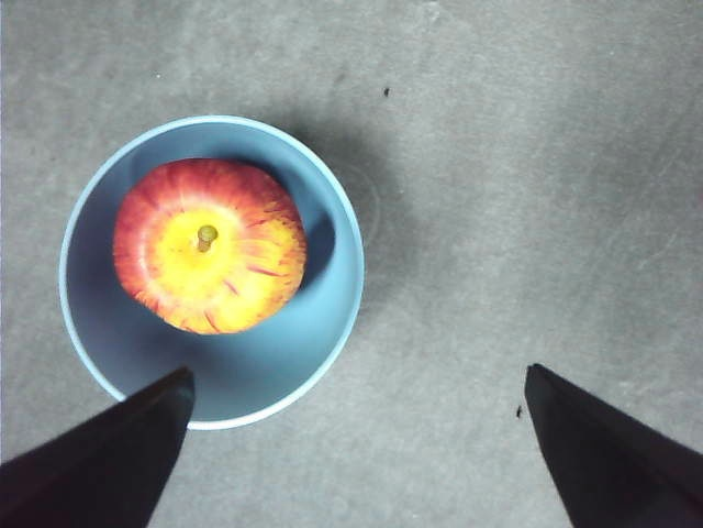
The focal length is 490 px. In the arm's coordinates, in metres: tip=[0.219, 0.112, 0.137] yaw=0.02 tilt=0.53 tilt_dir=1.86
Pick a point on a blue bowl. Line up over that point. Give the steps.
Blue bowl: at (276, 380)
Spot straight below the gripper: (397, 359)
Offset right in the picture: about -0.047 m
Offset up in the picture: about -0.008 m
Picture right, in the arm's axes = (cos(yaw), sin(yaw)) = (cos(0.02), sin(0.02)) = (1.000, 0.020)
Picture up, in the arm's axes = (-sin(yaw), cos(yaw)) = (-0.020, 1.000)
Move = offset right * picture right + offset up * picture up = -0.047 * (1.000, 0.020) + (-0.008) * (-0.020, 1.000) = (-0.047, -0.009) m
Goal = tip + move = (0.219, 0.112) + (-0.047, -0.009) = (0.172, 0.103) m
Length of the move = sqrt((-0.047)^2 + (-0.009)^2) = 0.048 m
Lined up before moving (within 0.02 m)? 0.048 >= 0.02, so no
